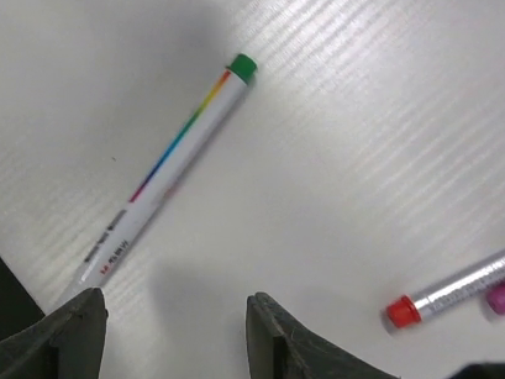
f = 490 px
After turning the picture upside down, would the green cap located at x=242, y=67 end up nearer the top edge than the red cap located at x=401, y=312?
no

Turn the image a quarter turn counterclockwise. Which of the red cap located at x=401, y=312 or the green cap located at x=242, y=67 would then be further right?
the red cap

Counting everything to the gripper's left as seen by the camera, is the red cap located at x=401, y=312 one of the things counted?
no

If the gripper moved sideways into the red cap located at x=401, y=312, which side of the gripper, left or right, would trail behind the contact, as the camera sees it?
left

